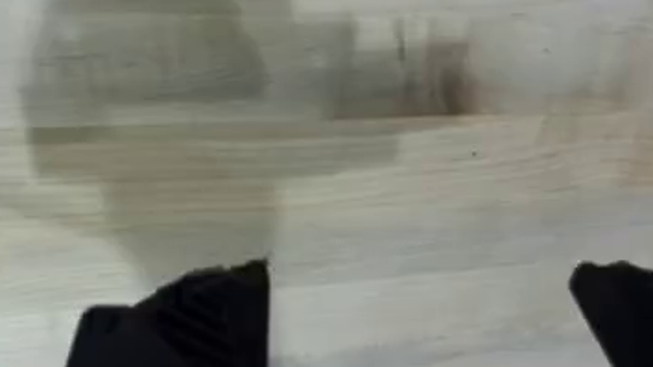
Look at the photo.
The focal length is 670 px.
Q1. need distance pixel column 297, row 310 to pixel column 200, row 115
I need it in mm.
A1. 125mm.

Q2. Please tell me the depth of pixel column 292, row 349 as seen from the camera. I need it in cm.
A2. 36.5cm.

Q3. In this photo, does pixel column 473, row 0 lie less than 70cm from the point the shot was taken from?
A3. Yes.

